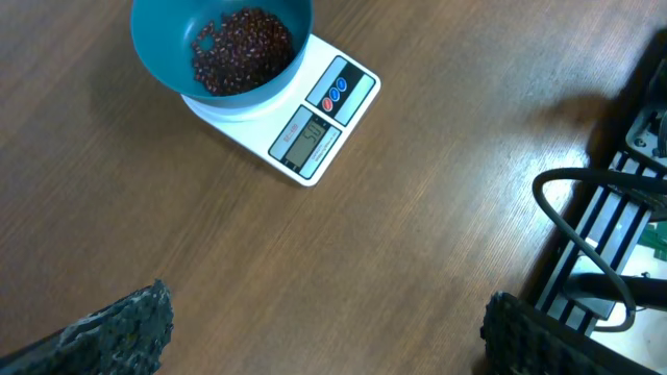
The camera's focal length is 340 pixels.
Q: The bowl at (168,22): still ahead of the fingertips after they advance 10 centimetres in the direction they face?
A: yes
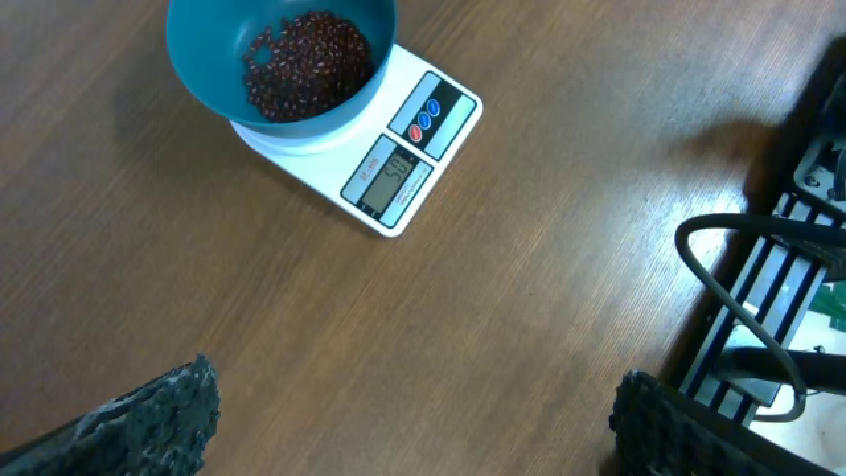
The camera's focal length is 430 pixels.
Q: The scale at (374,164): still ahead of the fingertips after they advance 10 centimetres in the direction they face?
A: yes
